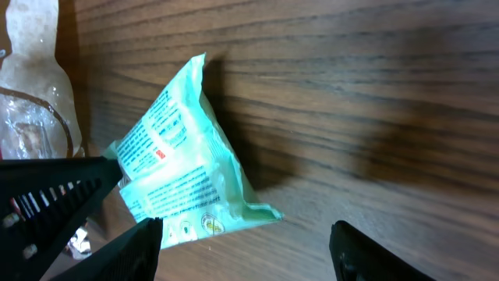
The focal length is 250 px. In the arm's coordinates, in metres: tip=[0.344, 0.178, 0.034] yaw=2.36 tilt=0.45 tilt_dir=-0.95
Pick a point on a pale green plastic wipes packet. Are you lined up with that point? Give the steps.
Pale green plastic wipes packet: at (189, 188)
Going straight down, the gripper lands at: (263, 208)
Gap right in the image ≈ -0.040 m
Gap up in the image ≈ 0.000 m
Image right, in the arm's axes = (cos(yaw), sin(yaw)) = (cos(2.36), sin(2.36)) = (-0.710, 0.704)
Image up, in the arm's axes = (-sin(yaw), cos(yaw)) = (-0.704, -0.710)
Move = gap right · image right + gap up · image up = -0.040 · (-0.710, 0.704) + 0.000 · (-0.704, -0.710) = (0.028, -0.028) m
Target = tip + move = (0.344, 0.178) + (0.028, -0.028) = (0.372, 0.150) m
Length of the move = √(0.028² + (-0.028)²) = 0.040 m
Lined up (within 0.02 m)? 0.040 ≥ 0.02, so no
